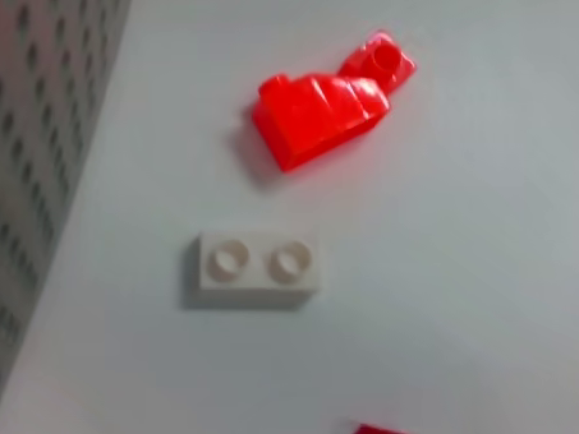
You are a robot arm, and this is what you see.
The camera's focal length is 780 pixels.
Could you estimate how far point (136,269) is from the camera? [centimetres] Roughly 20.0 cm.
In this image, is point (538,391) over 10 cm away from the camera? yes
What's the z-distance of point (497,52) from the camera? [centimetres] Maybe 23.9 cm.
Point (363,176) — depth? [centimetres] That's 22.0 cm.
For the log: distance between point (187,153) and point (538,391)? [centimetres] Roughly 11.5 cm in a straight line.
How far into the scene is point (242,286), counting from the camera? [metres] About 0.195 m.
